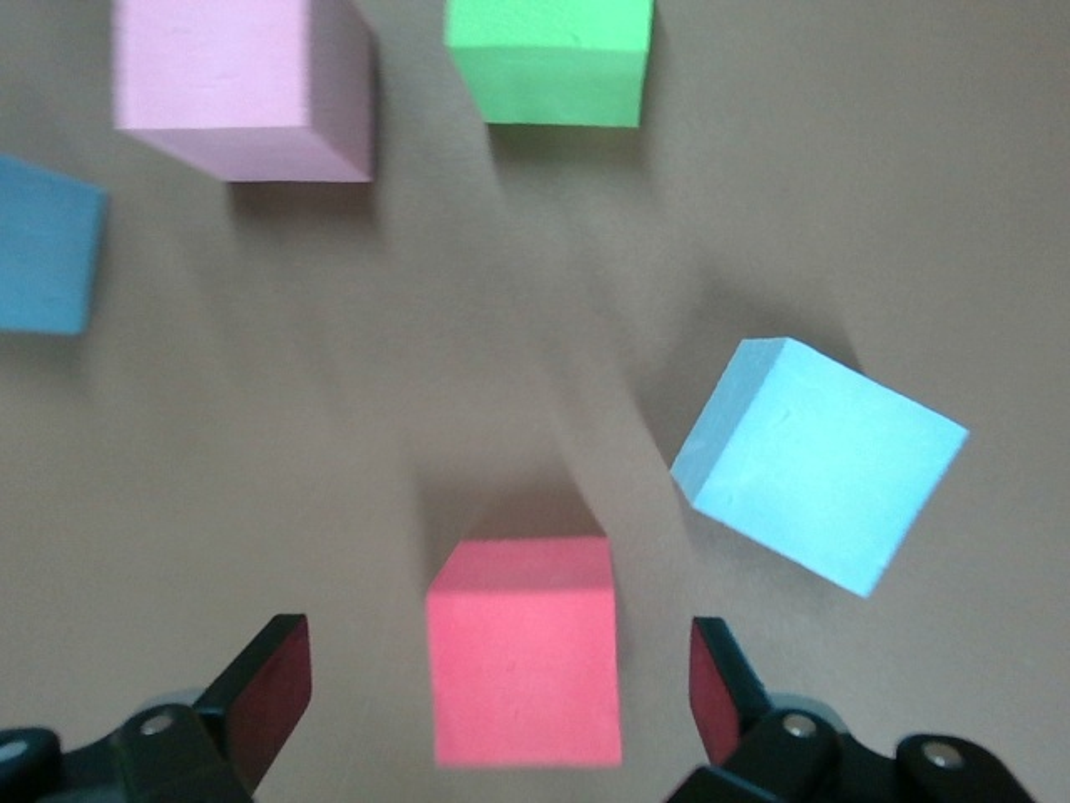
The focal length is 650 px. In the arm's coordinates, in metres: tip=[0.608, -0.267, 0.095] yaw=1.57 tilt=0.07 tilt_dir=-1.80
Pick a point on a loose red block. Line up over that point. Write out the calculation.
Loose red block: at (520, 648)
Spot straight below the gripper: (518, 592)
Gap right in the picture ≈ 0.000 m
Gap up in the picture ≈ -0.018 m
Picture right, in the arm's axes = (cos(yaw), sin(yaw)) = (cos(1.57), sin(1.57)) = (0.001, 1.000)
Picture up, in the arm's axes = (-sin(yaw), cos(yaw)) = (-1.000, 0.001)
Move = gap right × picture right + gap up × picture up = 0.000 × (0.001, 1.000) + (-0.018) × (-1.000, 0.001) = (0.018, 0.000) m
Target = tip + move = (0.608, -0.267) + (0.018, 0.000) = (0.626, -0.267) m
Length of the move = √(0.018² + 0.000²) = 0.018 m
Lined up to begin with (within 0.02 m)? 0.018 < 0.02, so yes
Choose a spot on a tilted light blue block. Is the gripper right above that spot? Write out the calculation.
Tilted light blue block: at (818, 460)
Spot straight below the gripper: (518, 592)
Gap right in the picture ≈ 0.092 m
Gap up in the picture ≈ 0.042 m
Picture right, in the arm's axes = (cos(yaw), sin(yaw)) = (cos(1.57), sin(1.57)) = (0.001, 1.000)
Picture up, in the arm's axes = (-sin(yaw), cos(yaw)) = (-1.000, 0.001)
Move = gap right × picture right + gap up × picture up = 0.092 × (0.001, 1.000) + 0.042 × (-1.000, 0.001) = (-0.042, 0.092) m
Target = tip + move = (0.608, -0.267) + (-0.042, 0.092) = (0.566, -0.175) m
Length of the move = √((-0.042)² + 0.092²) = 0.101 m
Lined up (within 0.02 m)? 0.101 ≥ 0.02, so no
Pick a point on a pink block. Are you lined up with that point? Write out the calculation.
Pink block: at (244, 82)
Spot straight below the gripper: (518, 592)
Gap right in the picture ≈ -0.083 m
Gap up in the picture ≈ 0.162 m
Picture right, in the arm's axes = (cos(yaw), sin(yaw)) = (cos(1.57), sin(1.57)) = (0.001, 1.000)
Picture up, in the arm's axes = (-sin(yaw), cos(yaw)) = (-1.000, 0.001)
Move = gap right × picture right + gap up × picture up = -0.083 × (0.001, 1.000) + 0.162 × (-1.000, 0.001) = (-0.162, -0.083) m
Target = tip + move = (0.608, -0.267) + (-0.162, -0.083) = (0.446, -0.350) m
Length of the move = √((-0.162)² + (-0.083)²) = 0.182 m
Lined up (within 0.02 m)? 0.182 ≥ 0.02, so no
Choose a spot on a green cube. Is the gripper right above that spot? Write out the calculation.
Green cube: at (549, 59)
Spot straight below the gripper: (518, 592)
Gap right in the picture ≈ 0.013 m
Gap up in the picture ≈ 0.166 m
Picture right, in the arm's axes = (cos(yaw), sin(yaw)) = (cos(1.57), sin(1.57)) = (0.001, 1.000)
Picture up, in the arm's axes = (-sin(yaw), cos(yaw)) = (-1.000, 0.001)
Move = gap right × picture right + gap up × picture up = 0.013 × (0.001, 1.000) + 0.166 × (-1.000, 0.001) = (-0.166, 0.013) m
Target = tip + move = (0.608, -0.267) + (-0.166, 0.013) = (0.442, -0.254) m
Length of the move = √((-0.166)² + 0.013²) = 0.167 m
Lined up (within 0.02 m)? 0.167 ≥ 0.02, so no
